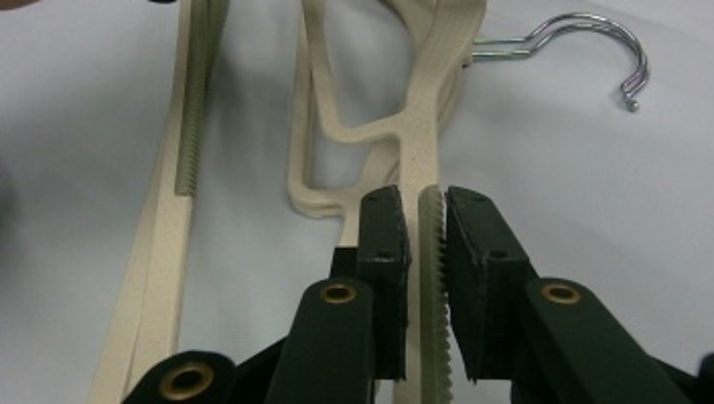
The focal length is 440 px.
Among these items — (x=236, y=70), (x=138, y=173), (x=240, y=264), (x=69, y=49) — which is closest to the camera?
(x=240, y=264)

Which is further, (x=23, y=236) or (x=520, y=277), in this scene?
(x=23, y=236)

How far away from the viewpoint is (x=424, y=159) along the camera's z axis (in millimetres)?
105

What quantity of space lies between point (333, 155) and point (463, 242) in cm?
11.0

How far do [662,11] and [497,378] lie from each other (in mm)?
213

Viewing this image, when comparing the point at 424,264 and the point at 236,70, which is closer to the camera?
the point at 424,264

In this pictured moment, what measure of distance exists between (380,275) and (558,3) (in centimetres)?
20.0

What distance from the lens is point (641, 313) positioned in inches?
5.40

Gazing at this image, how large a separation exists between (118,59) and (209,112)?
6.6cm

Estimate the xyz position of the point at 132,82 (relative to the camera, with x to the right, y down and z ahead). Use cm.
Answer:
(-10.7, -5.8, 21.7)

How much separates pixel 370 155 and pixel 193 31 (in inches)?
4.61

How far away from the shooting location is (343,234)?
161 mm

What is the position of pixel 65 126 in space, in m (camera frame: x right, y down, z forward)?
(-0.132, -0.034, 0.208)

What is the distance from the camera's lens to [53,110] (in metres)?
0.213

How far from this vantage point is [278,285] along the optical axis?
0.158 metres

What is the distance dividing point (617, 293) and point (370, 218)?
103 mm

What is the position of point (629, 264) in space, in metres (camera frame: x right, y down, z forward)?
(0.094, 0.022, 0.145)

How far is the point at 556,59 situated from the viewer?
19.3 cm

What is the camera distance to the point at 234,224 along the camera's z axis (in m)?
0.172

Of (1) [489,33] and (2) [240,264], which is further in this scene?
(1) [489,33]

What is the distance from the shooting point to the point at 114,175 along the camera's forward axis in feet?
0.625

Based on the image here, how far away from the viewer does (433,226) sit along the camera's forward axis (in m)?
0.093

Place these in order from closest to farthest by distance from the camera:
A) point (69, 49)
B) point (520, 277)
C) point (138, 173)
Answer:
1. point (520, 277)
2. point (138, 173)
3. point (69, 49)
